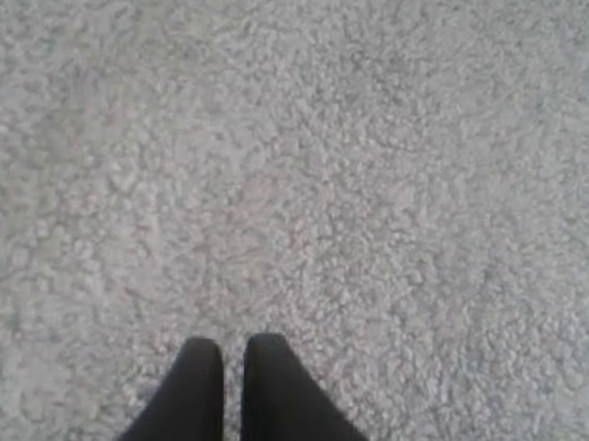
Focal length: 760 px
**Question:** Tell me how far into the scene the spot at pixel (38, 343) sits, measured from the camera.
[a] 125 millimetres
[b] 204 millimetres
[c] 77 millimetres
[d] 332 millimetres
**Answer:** [a] 125 millimetres

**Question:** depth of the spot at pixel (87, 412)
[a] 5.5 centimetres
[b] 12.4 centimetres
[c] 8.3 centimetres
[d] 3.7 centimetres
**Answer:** [b] 12.4 centimetres

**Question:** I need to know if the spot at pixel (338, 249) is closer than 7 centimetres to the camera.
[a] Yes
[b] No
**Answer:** [b] No

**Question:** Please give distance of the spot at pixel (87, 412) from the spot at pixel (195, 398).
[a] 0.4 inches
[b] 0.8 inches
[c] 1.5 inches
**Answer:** [c] 1.5 inches

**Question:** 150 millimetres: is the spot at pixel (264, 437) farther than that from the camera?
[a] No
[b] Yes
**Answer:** [a] No

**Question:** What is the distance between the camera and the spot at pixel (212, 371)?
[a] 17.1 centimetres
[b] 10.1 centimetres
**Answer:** [b] 10.1 centimetres

